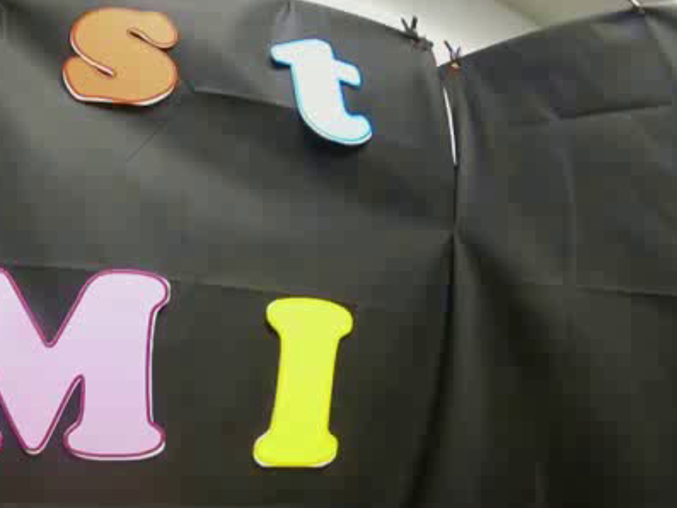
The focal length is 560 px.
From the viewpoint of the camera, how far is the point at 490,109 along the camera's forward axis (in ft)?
4.003

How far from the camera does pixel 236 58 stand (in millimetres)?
1050

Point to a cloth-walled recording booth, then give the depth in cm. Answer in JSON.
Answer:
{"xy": [58, 190], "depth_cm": 77.1}

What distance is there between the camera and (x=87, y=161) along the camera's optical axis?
0.812 metres

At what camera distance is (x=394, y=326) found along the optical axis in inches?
40.68

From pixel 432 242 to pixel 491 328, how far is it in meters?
0.218

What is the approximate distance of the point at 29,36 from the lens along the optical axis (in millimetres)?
845

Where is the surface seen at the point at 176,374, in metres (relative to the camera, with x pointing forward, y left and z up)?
(0.780, 0.237, -0.203)

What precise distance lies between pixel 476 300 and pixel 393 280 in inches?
7.46

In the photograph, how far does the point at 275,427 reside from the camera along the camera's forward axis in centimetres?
84.7

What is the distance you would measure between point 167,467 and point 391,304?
0.525 m

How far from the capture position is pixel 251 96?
1031 mm

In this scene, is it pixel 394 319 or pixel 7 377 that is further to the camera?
pixel 394 319

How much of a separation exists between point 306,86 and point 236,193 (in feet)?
1.155

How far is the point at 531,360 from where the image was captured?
99.7cm

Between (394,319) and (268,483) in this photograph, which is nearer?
(268,483)

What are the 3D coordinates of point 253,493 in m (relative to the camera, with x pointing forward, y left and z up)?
(0.798, 0.115, -0.424)
